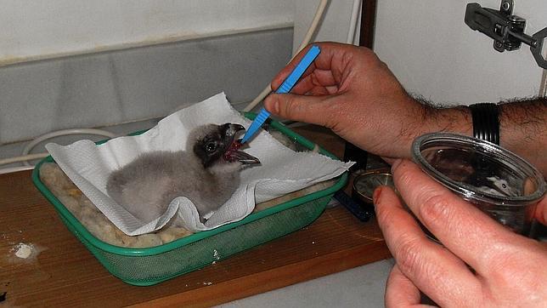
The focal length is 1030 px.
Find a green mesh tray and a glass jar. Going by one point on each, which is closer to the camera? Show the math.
Green mesh tray: pixel (200, 241), depth ≈ 92.2 cm
Glass jar: pixel (483, 177), depth ≈ 77.1 cm
Compare the depths: 77.1 < 92.2
Answer: glass jar
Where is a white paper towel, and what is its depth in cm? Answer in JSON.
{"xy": [173, 139], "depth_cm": 108.7}
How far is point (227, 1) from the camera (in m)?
1.227
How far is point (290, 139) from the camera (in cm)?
110.4
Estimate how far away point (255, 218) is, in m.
0.934
